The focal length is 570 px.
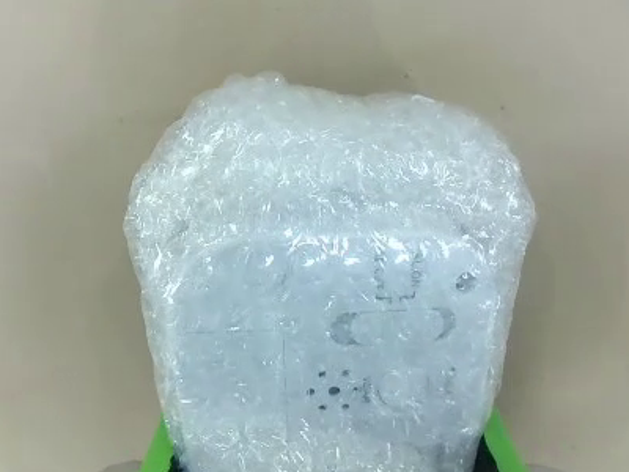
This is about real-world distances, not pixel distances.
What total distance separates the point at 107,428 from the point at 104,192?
0.085 m

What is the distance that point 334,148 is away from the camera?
110mm

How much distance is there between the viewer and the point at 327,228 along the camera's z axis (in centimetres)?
10.6

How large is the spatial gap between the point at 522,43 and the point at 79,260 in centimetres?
14.5

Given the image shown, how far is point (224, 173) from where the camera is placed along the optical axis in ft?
0.353

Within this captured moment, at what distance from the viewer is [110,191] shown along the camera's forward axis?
0.159 metres

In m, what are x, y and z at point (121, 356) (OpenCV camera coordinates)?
(-0.063, 0.039, 0.175)

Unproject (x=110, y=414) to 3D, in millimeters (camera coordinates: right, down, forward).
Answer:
(-70, 62, 182)

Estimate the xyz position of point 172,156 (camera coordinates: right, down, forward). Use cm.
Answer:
(-2.8, -1.6, 10.9)

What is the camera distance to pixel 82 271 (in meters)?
0.166

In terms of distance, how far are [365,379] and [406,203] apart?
37 mm

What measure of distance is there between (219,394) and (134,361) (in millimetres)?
73

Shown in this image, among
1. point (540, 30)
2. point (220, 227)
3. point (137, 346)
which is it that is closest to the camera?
point (220, 227)

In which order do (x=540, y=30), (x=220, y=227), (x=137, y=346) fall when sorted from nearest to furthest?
(x=220, y=227)
(x=540, y=30)
(x=137, y=346)

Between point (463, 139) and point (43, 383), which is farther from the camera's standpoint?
point (43, 383)

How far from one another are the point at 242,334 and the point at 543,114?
103 millimetres

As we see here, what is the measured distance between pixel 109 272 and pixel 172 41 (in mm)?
72

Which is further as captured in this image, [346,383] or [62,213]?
[62,213]

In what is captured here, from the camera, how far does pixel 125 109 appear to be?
15.2 cm

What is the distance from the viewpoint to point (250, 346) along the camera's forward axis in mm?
111

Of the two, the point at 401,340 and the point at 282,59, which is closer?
the point at 401,340

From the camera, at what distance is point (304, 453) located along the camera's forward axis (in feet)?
0.392

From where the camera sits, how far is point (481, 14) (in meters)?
0.143
